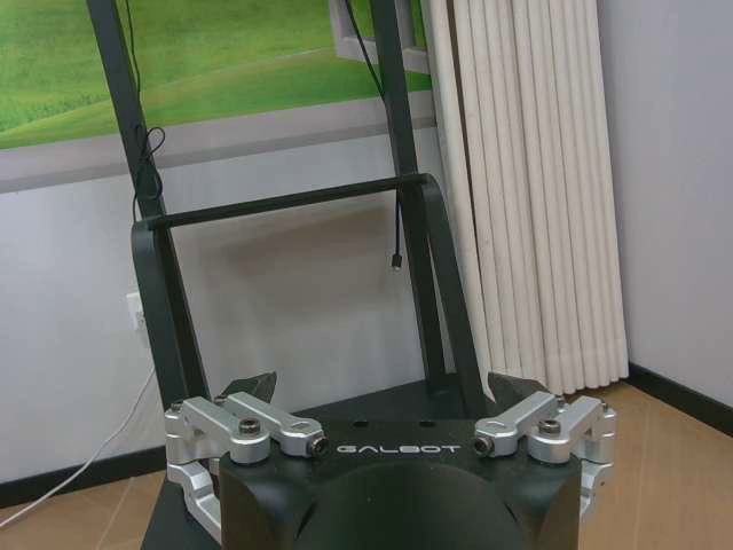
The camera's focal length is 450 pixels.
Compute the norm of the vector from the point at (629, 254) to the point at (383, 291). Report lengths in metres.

0.583 m

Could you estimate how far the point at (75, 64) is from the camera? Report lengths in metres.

0.908 m

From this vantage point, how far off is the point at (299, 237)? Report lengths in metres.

1.052 m

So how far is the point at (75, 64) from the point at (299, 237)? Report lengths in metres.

0.575 m

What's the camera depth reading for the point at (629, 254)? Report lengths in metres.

1.039 m

